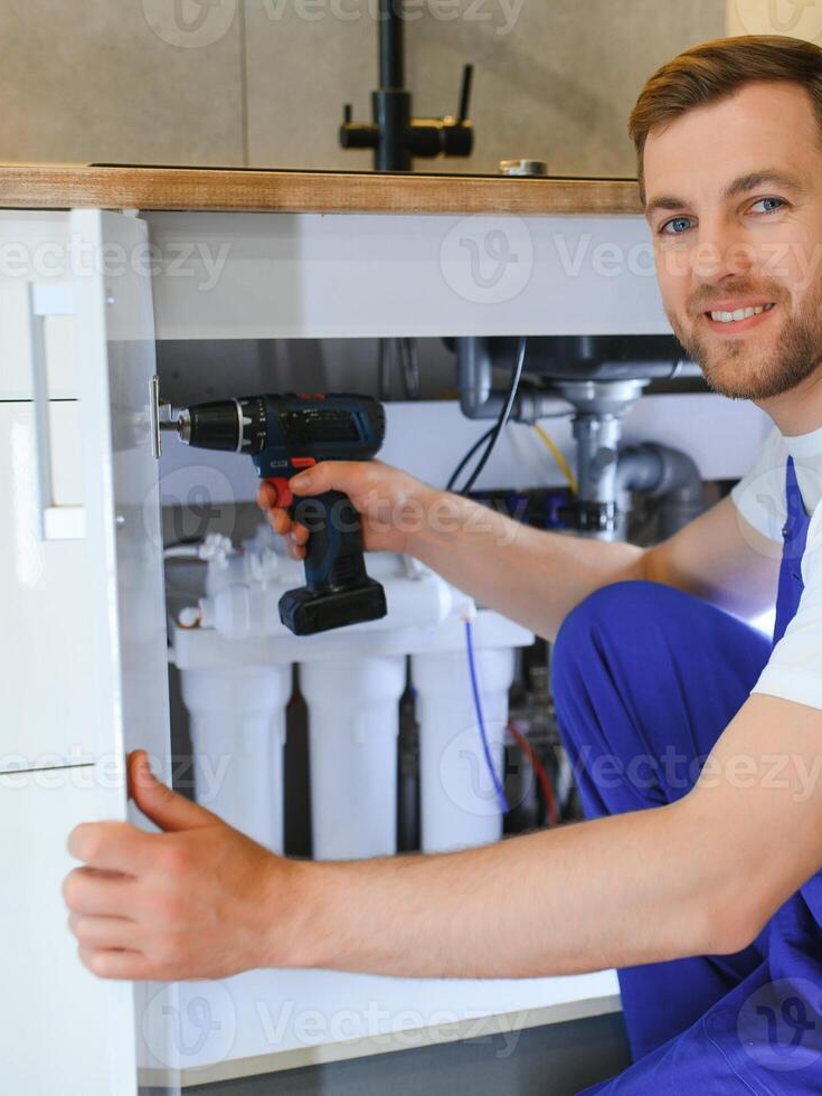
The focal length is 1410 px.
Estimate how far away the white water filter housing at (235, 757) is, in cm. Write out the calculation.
Edge pixels: (271, 665), (271, 850)
True size ≈ 20.0 cm
Size in the image = 850 − 665 = 185 px
Distance = focal length × true size ÷ size in the image = 1410 × 20.0 ÷ 185 = 152.4 cm
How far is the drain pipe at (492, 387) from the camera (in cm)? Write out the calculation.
Edge pixels: (460, 407), (573, 408)
True size ≈ 13.1 cm
Size in the image = √((573 − 460)² + (408 − 407)²) = 113 px
Distance = focal length × true size ÷ size in the image = 1410 × 13.1 ÷ 113 = 163.5 cm
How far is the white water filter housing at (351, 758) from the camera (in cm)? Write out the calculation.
Edge pixels: (351, 656), (351, 858)
True size ≈ 22.6 cm
Size in the image = 858 − 656 = 202 px
Distance = focal length × true size ÷ size in the image = 1410 × 22.6 ÷ 202 = 157.8 cm
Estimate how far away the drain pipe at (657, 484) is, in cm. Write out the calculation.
Edge pixels: (626, 444), (681, 528)
True size ≈ 12.9 cm
Size in the image = √((681 − 626)² + (528 − 444)²) = 100 px
Distance = focal length × true size ÷ size in the image = 1410 × 12.9 ÷ 100 = 181.9 cm
